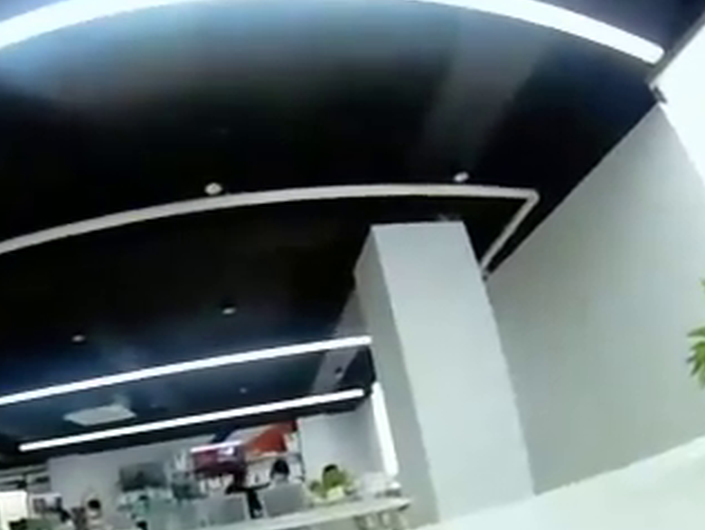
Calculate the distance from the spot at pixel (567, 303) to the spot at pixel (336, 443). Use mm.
2641
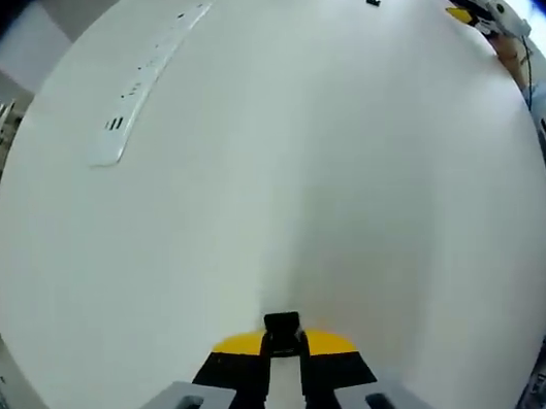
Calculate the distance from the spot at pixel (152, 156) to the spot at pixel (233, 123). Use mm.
68
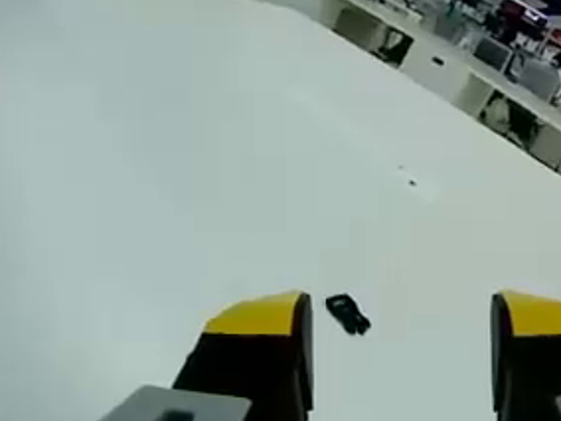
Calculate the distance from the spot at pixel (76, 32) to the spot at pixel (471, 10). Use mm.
4080
